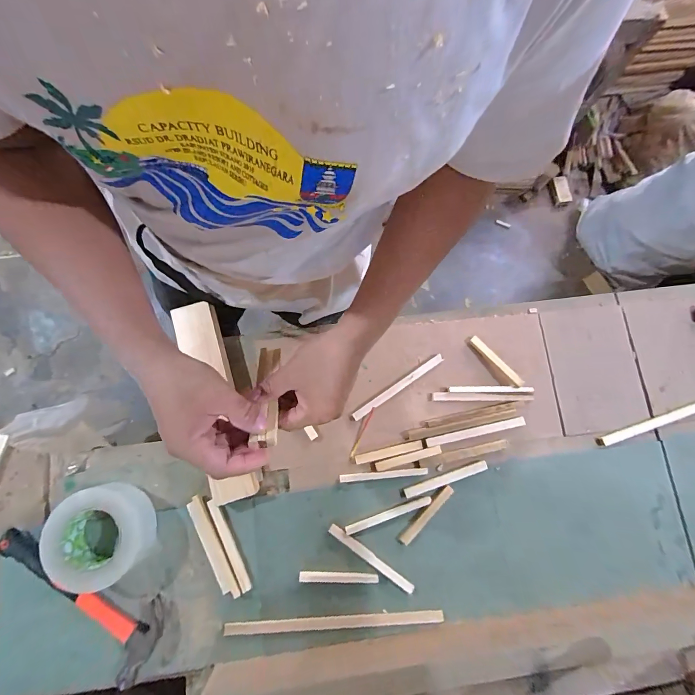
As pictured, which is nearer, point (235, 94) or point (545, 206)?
point (235, 94)

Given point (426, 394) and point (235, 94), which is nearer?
point (235, 94)

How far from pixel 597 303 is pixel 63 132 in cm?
73.3

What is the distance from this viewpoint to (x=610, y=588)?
493 mm

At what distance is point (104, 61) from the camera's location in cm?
16.9

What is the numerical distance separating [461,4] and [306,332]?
0.47 meters

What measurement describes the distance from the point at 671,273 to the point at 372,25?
153.2 cm

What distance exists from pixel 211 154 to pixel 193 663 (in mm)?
643

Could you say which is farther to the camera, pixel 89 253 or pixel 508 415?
pixel 508 415

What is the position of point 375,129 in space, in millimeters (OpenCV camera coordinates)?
(16, -126, 201)

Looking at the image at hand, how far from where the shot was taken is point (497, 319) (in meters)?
0.61

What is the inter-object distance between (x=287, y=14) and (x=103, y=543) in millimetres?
669

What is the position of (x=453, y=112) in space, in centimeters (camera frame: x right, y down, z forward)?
(6.4, -14.2, 21.0)

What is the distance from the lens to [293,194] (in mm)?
243

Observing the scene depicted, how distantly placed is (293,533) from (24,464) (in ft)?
1.39

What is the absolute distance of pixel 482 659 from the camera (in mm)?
462

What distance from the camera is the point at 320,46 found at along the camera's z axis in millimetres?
161

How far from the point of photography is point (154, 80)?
7.08 inches

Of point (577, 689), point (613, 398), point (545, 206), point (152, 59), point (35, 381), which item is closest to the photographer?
point (152, 59)

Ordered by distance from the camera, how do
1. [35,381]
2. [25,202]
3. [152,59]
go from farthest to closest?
[35,381] → [25,202] → [152,59]

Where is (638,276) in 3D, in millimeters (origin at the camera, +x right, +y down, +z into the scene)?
(1072, -263, 1280)

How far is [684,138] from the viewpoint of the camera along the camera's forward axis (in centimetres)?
134.4

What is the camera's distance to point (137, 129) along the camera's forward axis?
0.21 m
